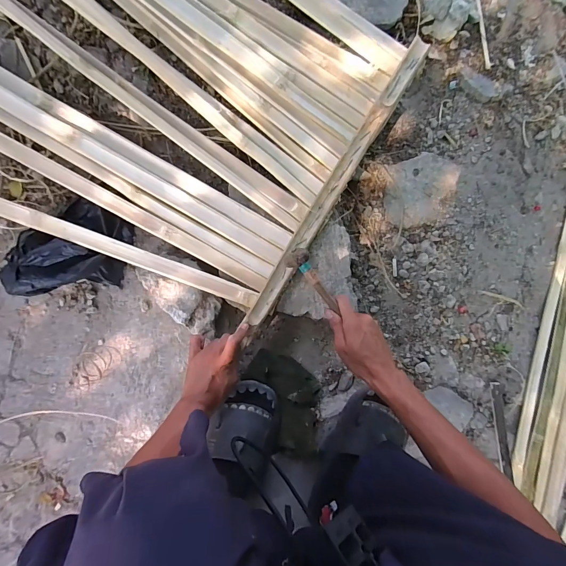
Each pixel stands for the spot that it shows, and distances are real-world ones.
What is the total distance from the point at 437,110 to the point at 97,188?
728 millimetres

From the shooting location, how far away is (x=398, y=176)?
709 mm

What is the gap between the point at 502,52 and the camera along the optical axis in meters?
0.790

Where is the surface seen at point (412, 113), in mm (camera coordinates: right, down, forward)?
(283, -371, 741)

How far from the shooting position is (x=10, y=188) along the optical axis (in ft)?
2.066

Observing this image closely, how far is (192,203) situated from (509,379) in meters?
0.737

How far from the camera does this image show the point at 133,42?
0.595 metres

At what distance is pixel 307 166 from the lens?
0.625 m

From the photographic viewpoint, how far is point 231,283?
61.6cm

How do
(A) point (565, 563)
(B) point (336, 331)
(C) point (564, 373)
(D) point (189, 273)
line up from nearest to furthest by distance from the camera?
(A) point (565, 563)
(B) point (336, 331)
(D) point (189, 273)
(C) point (564, 373)

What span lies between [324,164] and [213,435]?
0.531 meters

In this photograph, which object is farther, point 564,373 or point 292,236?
point 564,373

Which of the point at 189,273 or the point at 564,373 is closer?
the point at 189,273

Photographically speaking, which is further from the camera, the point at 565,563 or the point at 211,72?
the point at 211,72

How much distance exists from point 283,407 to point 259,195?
0.400 metres

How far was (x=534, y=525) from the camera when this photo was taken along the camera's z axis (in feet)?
1.205

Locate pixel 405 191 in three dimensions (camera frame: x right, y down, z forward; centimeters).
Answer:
(25.9, -19.4, 71.3)

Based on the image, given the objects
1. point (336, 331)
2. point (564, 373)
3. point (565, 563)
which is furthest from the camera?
point (564, 373)

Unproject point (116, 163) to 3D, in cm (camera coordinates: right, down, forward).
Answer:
(-29.0, -20.8, 59.1)

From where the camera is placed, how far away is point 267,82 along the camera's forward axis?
58.2 cm

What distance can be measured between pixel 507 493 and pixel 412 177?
567mm

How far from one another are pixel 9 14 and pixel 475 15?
0.939 meters

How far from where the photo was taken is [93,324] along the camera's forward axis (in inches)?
25.89
